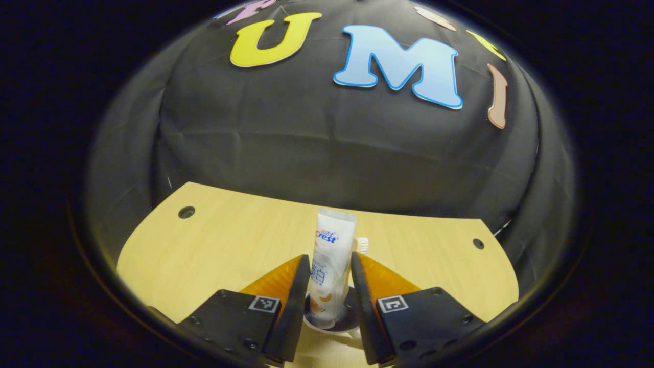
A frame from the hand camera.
is the desktop near x=204, y=245 further away than 10 centimetres from cam
Return a boolean.
True

is the point at x=260, y=230 further away than 20 centimetres from cam
Return a boolean.
True

is the toothpaste near x=329, y=266 further away than 7 centimetres from cam
Return a boolean.
True

is the point at x=356, y=77 further away than 50 centimetres from cam
Return a boolean.
False

is the point at x=344, y=67 further away than 21 centimetres from cam
Return a boolean.
True

is the point at x=314, y=193 further away than 32 centimetres from cam
Return a boolean.
True

Compared with the point at x=194, y=150, is the point at x=342, y=114 farther from the camera? Return a boolean.
False

